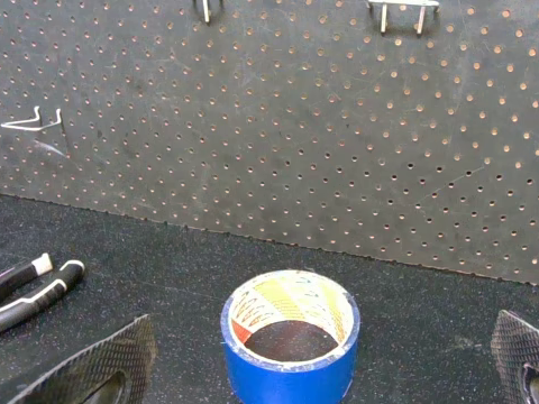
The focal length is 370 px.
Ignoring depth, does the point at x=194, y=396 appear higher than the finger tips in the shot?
No.

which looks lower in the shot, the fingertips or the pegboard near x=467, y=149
The fingertips.

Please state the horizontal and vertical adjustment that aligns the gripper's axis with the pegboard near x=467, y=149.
Right by 0.118 meters and down by 0.034 meters.

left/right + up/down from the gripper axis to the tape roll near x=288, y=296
Left by 0.031 meters and down by 0.123 meters.

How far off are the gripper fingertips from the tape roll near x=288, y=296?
0.191 meters.

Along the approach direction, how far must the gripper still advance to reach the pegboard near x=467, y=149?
0.231 meters.

